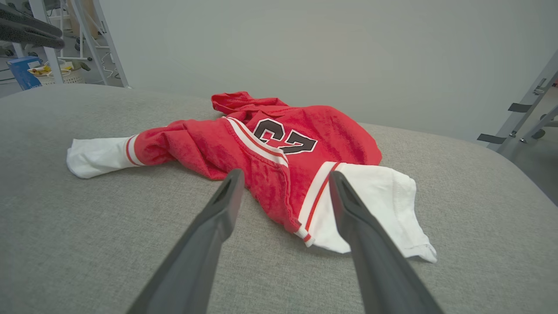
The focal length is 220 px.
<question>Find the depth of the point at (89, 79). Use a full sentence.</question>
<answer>The range from the camera to the point at (89, 79) is 148.9 centimetres.</answer>
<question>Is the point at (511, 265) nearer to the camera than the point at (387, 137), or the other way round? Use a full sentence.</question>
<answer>Between the point at (387, 137) and the point at (511, 265), the one closer to the camera is the point at (511, 265).</answer>
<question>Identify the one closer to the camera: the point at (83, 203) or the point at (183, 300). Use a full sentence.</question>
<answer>Checking the point at (83, 203) against the point at (183, 300), the one with less depth is the point at (183, 300).</answer>
